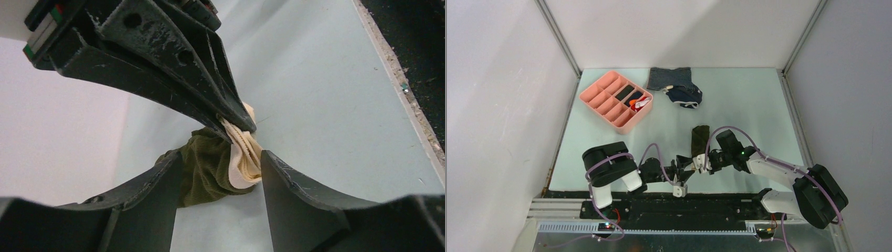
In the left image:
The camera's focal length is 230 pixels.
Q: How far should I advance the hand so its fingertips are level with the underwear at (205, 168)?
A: 1.0 in
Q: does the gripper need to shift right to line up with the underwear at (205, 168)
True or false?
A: false
